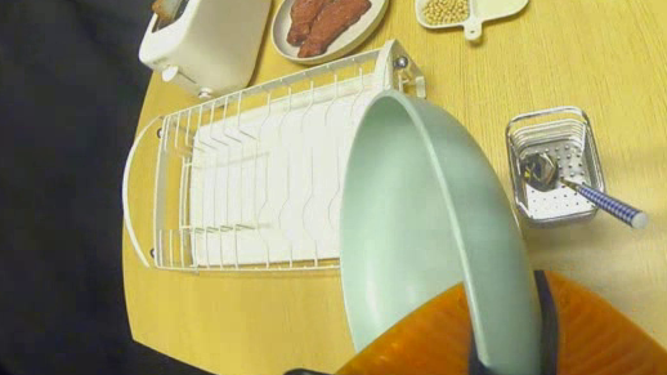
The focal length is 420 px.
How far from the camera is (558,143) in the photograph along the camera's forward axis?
34.4cm

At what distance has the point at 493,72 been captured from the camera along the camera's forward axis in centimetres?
43.0

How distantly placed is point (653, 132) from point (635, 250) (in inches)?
5.62

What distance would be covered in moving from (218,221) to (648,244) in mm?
527

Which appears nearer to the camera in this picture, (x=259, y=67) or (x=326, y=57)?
(x=326, y=57)

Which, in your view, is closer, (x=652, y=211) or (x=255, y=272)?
(x=652, y=211)

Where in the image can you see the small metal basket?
[563,152]

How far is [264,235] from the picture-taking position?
1.764 feet

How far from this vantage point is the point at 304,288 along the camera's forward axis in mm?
498

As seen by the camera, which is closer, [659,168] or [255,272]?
[659,168]

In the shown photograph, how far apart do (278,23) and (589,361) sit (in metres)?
0.652

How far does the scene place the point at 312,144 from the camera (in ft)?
1.722

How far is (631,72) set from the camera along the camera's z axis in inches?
13.58

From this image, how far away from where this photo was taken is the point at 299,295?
1.643 ft

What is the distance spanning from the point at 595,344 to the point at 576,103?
14.78 inches

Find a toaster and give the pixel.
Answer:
(205,21)

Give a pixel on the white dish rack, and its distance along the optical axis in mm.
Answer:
(251,173), 567 mm

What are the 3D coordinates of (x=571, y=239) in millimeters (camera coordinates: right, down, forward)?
(220, 64, 356)

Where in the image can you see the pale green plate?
(424,223)

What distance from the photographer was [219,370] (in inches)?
22.04

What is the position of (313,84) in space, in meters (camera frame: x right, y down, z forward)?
(-0.031, -0.151, 0.550)
